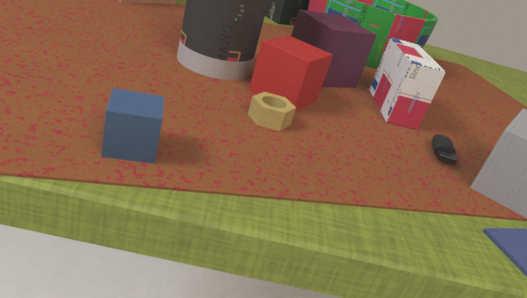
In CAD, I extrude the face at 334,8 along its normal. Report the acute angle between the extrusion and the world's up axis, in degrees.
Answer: 88 deg
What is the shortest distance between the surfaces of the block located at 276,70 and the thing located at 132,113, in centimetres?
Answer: 10.7 centimeters
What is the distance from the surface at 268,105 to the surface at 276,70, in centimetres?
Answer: 4.2 centimeters
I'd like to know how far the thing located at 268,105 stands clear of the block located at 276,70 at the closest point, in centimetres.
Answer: 1.2 centimeters
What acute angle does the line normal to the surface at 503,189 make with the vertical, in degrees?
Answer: 90 deg
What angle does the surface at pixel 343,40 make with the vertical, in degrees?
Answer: 0 deg
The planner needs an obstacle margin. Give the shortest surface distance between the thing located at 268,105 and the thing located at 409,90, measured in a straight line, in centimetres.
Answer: 9.2 centimeters
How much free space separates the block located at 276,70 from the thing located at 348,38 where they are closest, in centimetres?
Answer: 2.7 centimeters
